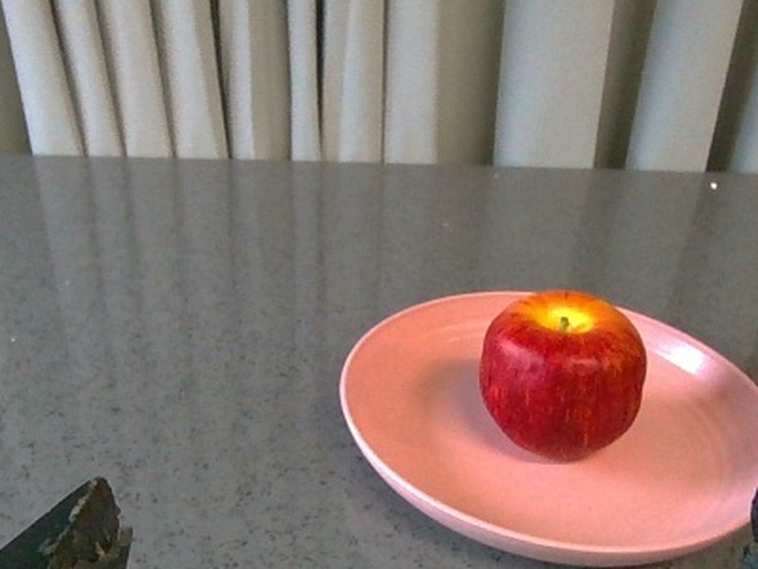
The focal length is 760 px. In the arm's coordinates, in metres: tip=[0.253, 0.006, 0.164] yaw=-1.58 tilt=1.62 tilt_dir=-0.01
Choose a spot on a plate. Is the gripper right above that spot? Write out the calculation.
Plate: at (412, 435)
Going straight down, the gripper lands: below the picture
Offset right in the picture ≈ 0.023 m
Offset up in the picture ≈ 0.208 m
Picture right, in the arm's axes = (cos(yaw), sin(yaw)) = (cos(-1.58), sin(-1.58)) = (-0.009, -1.000)
Picture up, in the arm's axes = (-sin(yaw), cos(yaw)) = (1.000, -0.009)
Move = offset right * picture right + offset up * picture up = 0.023 * (-0.009, -1.000) + 0.208 * (1.000, -0.009) = (0.208, -0.025) m
Goal = tip + move = (0.253, 0.006) + (0.208, -0.025) = (0.461, -0.019) m
Distance to move = sqrt(0.208^2 + (-0.025)^2) = 0.209 m
Lined up (within 0.02 m)? 0.209 >= 0.02, so no
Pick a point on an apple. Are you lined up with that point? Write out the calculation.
Apple: at (563, 372)
Going straight down, the gripper lands: below the picture
Offset right in the picture ≈ 0.078 m
Offset up in the picture ≈ 0.180 m
Picture right, in the arm's axes = (cos(yaw), sin(yaw)) = (cos(-1.58), sin(-1.58)) = (-0.009, -1.000)
Picture up, in the arm's axes = (-sin(yaw), cos(yaw)) = (1.000, -0.009)
Move = offset right * picture right + offset up * picture up = 0.078 * (-0.009, -1.000) + 0.180 * (1.000, -0.009) = (0.179, -0.080) m
Goal = tip + move = (0.253, 0.006) + (0.179, -0.080) = (0.432, -0.074) m
Distance to move = sqrt(0.179^2 + (-0.080)^2) = 0.196 m
Lined up (within 0.02 m)? 0.196 >= 0.02, so no
